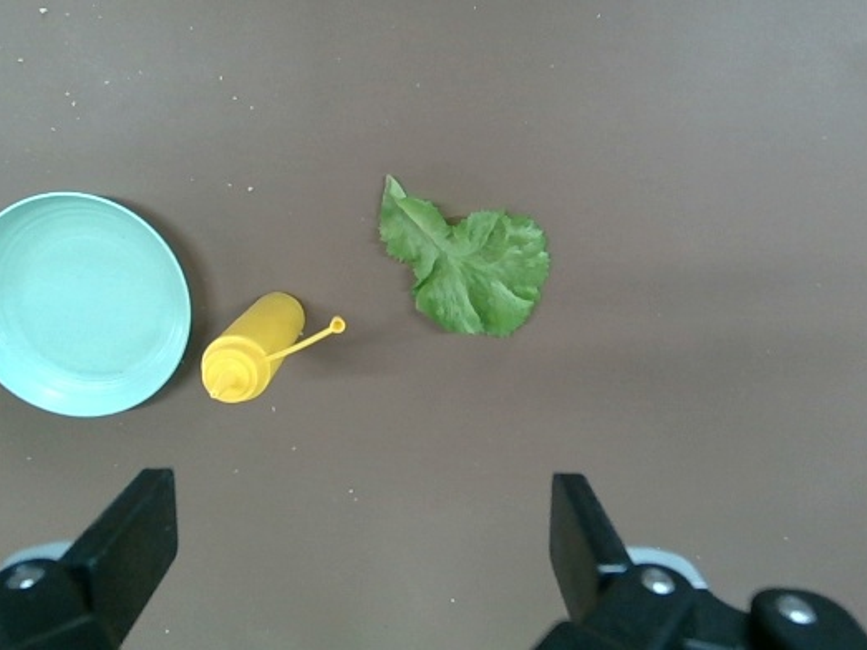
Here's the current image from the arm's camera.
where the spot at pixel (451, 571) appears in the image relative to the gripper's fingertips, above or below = below
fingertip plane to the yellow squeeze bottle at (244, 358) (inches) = 10.1
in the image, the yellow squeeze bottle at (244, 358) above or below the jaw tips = above
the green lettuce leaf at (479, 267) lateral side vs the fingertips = right
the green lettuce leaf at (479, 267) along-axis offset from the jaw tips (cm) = 39.5
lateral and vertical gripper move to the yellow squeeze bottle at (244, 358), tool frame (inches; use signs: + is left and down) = [3.8, 1.5]
